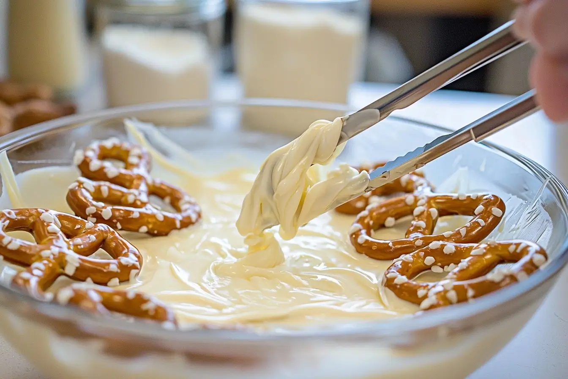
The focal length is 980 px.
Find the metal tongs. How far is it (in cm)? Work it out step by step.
Location: (432, 84)
Edges: (338, 144), (523, 43)
Size in pixels = √((523 − 338)² + (144 − 43)²) = 211 px
Real size ≈ 8.3 cm
Depth = focal length × real size ÷ size in pixels = 980 × 8.3 ÷ 211 = 38.5 cm
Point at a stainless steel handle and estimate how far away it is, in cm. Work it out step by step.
Location: (434, 79)
Edges: (338, 142), (512, 34)
Size in pixels = √((512 − 338)² + (142 − 34)²) = 205 px
Real size ≈ 8.0 cm
Depth = focal length × real size ÷ size in pixels = 980 × 8.0 ÷ 205 = 38.2 cm
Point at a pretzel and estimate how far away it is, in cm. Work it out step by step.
Location: (461, 271)
Edges: (384, 283), (546, 256)
Size in pixels = √((546 − 384)² + (283 − 256)²) = 164 px
Real size ≈ 6.6 cm
Depth = focal length × real size ÷ size in pixels = 980 × 6.6 ÷ 164 = 39.4 cm
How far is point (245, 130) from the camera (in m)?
0.57
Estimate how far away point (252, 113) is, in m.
0.55
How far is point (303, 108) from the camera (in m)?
0.54
